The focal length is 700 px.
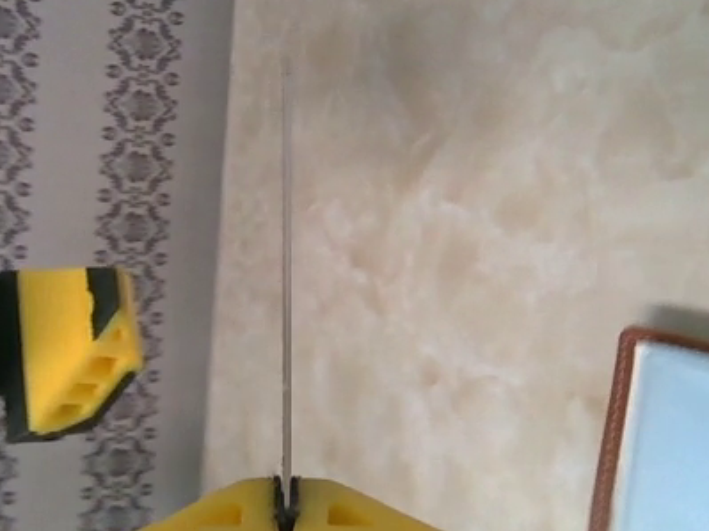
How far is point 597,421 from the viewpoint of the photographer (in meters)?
0.23

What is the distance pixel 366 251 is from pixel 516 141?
126 millimetres

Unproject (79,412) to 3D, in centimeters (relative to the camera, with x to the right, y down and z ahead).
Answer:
(-9.4, 5.0, 23.0)

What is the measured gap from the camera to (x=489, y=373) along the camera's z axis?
278mm

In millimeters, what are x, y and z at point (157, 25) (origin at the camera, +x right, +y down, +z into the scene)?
(-192, -234, 661)

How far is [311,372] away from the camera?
1.416 feet

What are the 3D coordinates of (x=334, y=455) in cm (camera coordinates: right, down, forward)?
(-1.1, 10.7, 39.8)

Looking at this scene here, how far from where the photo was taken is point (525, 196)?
26.3 centimetres

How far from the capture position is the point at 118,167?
65.7 centimetres

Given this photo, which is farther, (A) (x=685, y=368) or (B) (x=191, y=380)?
(B) (x=191, y=380)

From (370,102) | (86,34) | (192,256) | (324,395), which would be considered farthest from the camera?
(192,256)

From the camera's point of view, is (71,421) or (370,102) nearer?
(71,421)

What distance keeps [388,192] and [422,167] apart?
0.104 ft

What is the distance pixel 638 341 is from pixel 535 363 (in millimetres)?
52

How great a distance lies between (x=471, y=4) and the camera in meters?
0.30

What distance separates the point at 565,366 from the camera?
0.24 m

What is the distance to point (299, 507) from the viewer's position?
81mm

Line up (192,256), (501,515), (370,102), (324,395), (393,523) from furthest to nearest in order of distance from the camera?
(192,256) → (324,395) → (370,102) → (501,515) → (393,523)

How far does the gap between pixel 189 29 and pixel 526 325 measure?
537 mm

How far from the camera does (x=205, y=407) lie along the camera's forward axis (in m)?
0.71

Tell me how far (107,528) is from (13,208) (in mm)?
330

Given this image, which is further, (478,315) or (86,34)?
(86,34)

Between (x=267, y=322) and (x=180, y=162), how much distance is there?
0.823 ft
